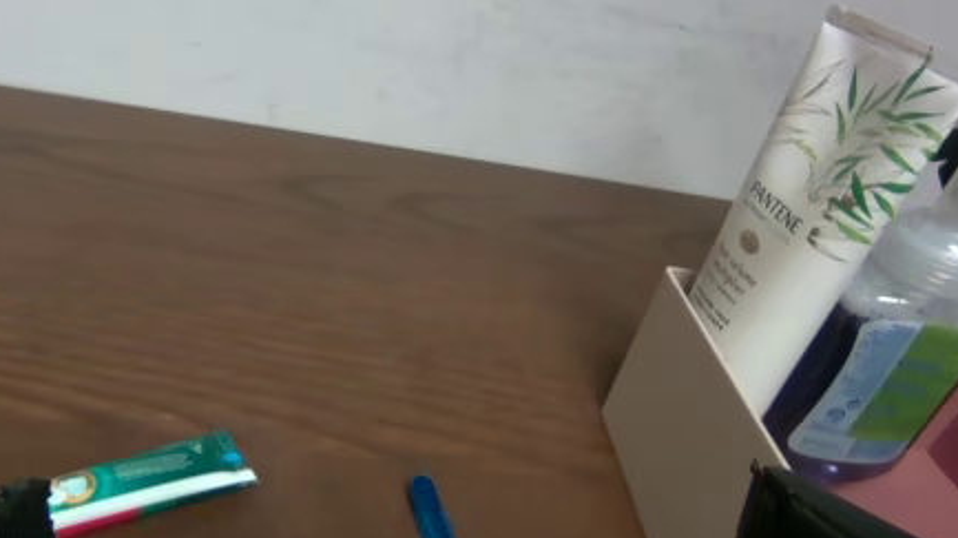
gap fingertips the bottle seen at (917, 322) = 27.1 centimetres
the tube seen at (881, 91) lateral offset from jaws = right by 16.4 centimetres
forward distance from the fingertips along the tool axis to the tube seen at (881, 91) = 16.5 centimetres
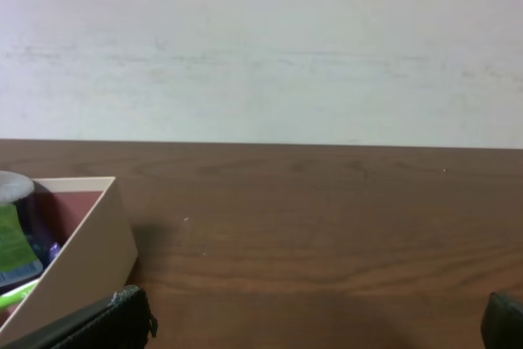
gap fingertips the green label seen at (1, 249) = 31.6 centimetres
